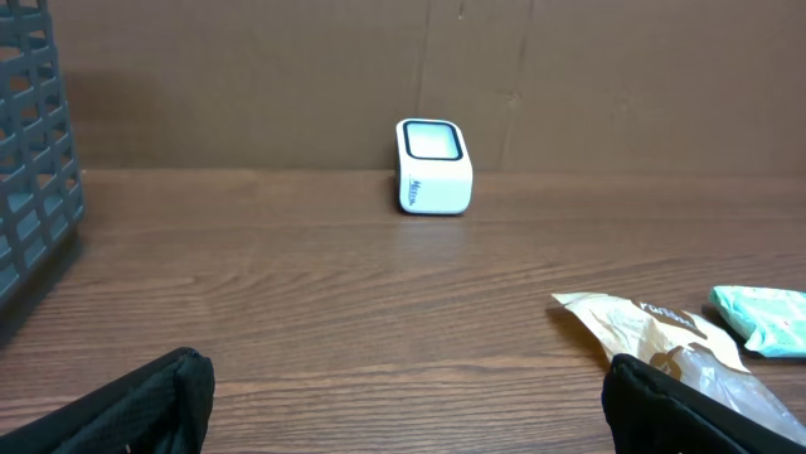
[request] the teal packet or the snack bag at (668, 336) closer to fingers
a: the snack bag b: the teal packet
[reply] a
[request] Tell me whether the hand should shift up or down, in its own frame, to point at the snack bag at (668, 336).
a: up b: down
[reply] b
